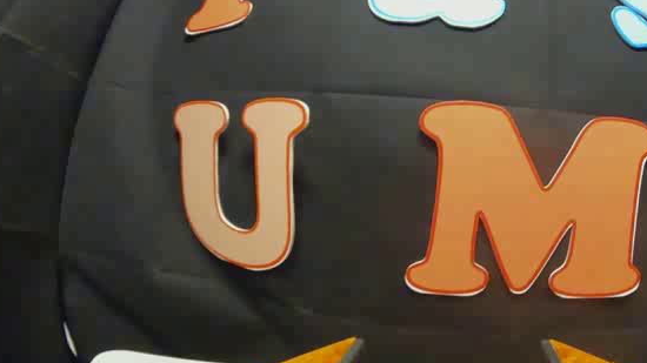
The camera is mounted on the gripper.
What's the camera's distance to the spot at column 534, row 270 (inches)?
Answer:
Roughly 18.9 in
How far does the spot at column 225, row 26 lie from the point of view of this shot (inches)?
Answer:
Roughly 29.9 in
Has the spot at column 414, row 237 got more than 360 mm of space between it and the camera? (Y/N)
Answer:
Y
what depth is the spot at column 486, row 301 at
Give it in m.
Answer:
Roughly 0.519 m
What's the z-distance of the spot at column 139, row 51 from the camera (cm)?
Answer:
Roughly 81.1 cm
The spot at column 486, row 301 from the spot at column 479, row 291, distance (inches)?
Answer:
Roughly 1.0 in
